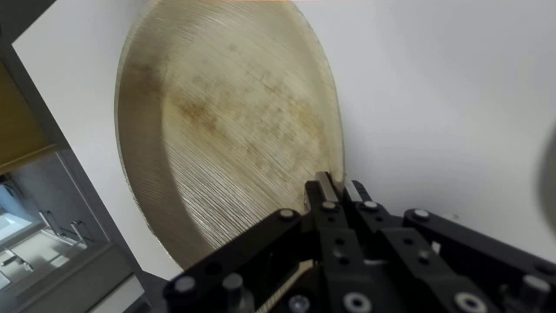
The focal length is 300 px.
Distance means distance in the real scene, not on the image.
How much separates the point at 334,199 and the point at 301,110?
0.279ft

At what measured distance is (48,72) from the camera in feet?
2.236

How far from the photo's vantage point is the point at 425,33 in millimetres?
259

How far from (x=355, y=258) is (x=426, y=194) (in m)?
0.279

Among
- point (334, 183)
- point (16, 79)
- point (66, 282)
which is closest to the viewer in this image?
point (334, 183)

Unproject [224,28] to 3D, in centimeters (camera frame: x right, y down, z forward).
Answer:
(-3.5, -9.1, 21.3)

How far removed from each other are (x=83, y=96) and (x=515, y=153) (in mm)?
745

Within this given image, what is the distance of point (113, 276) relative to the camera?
11.659 ft

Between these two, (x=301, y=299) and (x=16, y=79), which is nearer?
(x=301, y=299)

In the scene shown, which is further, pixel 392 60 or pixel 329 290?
pixel 392 60

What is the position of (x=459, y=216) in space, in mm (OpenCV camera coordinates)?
(199, 64, 317)

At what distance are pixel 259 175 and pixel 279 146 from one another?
0.098 ft

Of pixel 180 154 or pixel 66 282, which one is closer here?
pixel 180 154

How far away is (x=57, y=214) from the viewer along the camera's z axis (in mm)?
4037

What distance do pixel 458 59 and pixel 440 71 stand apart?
16mm

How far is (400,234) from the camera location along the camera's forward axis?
0.098m

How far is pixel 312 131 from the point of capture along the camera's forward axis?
19.8cm

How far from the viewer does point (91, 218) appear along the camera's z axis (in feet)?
11.212

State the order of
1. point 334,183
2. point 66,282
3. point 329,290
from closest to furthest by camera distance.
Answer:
point 329,290
point 334,183
point 66,282

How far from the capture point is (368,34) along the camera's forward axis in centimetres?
28.5

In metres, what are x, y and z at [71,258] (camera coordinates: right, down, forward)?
(-2.495, 1.261, 3.682)

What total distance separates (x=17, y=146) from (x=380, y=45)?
335.5cm

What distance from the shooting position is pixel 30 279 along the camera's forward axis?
351.4 cm
